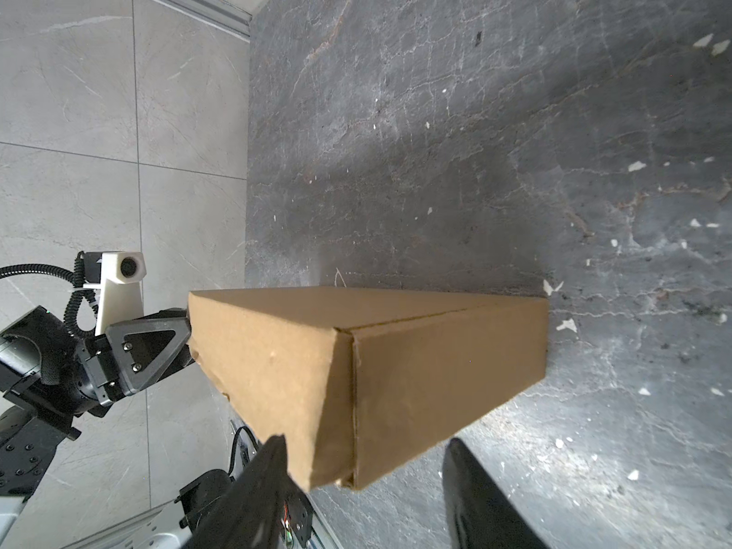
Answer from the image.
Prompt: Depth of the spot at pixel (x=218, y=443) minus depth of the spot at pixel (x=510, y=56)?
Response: 58.1 cm

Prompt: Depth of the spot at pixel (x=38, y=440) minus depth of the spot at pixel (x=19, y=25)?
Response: -14.6 cm

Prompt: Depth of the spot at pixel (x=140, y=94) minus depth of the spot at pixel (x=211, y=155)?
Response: -9.1 cm

